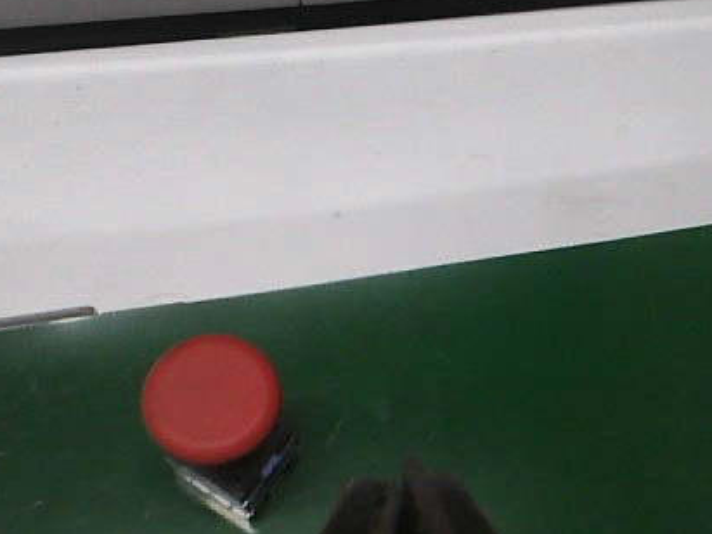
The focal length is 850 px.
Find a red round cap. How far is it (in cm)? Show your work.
Location: (212, 397)
Endpoints: (142, 399), (281, 399)
Apparent span = 281 - 142 = 139 px
Real span ≈ 3.9 cm
Distance from the camera = focal length × real span / apparent span = 850 × 3.9 / 139 = 23.8 cm
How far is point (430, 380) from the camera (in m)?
0.32
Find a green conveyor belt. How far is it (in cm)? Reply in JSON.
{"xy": [669, 415], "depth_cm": 32.4}
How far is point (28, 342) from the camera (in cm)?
31.5
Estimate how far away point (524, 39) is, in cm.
47.8
